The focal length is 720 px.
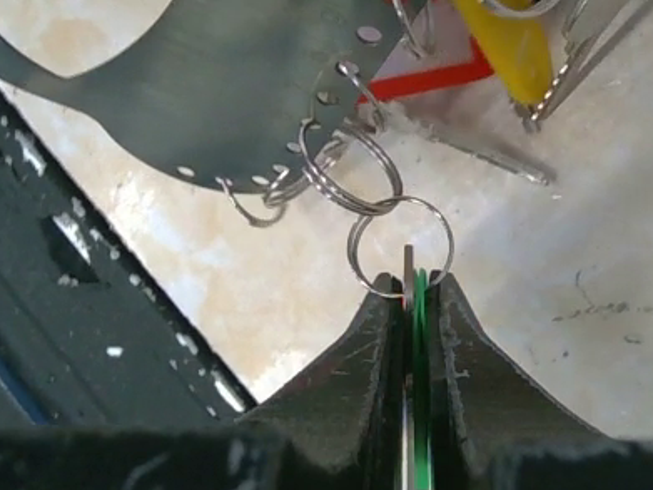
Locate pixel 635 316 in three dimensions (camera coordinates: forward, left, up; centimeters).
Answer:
(15.7, -7.0, -1.6)

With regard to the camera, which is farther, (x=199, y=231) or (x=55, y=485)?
(x=199, y=231)

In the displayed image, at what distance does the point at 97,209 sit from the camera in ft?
0.736

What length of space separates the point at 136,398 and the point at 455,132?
0.419ft

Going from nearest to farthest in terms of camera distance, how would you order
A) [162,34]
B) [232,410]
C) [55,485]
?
[55,485]
[162,34]
[232,410]

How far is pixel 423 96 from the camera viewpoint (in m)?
0.168

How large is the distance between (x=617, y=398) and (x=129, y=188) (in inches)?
5.67

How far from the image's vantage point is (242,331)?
208 millimetres

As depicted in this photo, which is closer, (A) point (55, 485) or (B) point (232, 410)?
(A) point (55, 485)

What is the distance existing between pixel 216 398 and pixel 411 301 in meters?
0.107

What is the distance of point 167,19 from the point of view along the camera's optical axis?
0.188 metres

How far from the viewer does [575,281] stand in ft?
0.529

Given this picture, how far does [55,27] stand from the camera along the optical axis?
0.712 feet

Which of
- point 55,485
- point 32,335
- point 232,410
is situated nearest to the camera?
point 55,485

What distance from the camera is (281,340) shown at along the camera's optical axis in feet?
0.666

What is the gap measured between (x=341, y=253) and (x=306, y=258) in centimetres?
1.1

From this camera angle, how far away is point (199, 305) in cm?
21.4

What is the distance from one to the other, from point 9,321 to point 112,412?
4.5cm

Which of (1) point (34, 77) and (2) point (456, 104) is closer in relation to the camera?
(2) point (456, 104)

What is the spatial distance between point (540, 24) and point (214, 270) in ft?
0.363

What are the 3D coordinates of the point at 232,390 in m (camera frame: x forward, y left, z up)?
(0.213, 0.025, -0.040)

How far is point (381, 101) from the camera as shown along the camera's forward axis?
171mm

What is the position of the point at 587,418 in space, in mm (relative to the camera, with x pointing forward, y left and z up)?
(167, -62, -41)
